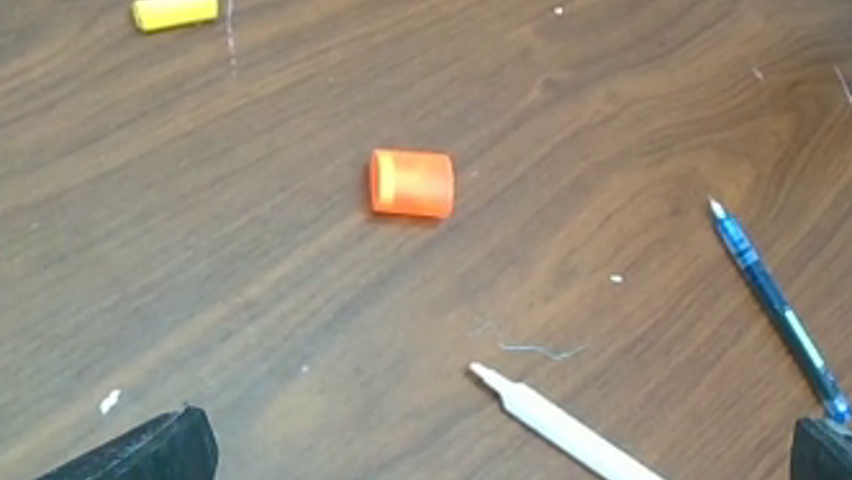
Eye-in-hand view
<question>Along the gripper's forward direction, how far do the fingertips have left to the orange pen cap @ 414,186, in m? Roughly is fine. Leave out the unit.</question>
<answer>0.21</answer>
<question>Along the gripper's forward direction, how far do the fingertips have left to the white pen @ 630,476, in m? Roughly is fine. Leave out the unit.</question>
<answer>0.13</answer>
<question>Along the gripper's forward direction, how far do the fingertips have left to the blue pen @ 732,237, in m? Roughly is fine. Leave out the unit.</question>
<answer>0.25</answer>
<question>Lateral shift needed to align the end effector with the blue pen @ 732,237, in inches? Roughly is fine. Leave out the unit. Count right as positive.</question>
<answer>4</answer>
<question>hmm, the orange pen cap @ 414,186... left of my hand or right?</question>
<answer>left</answer>
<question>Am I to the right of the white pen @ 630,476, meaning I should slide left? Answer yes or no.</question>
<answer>no</answer>
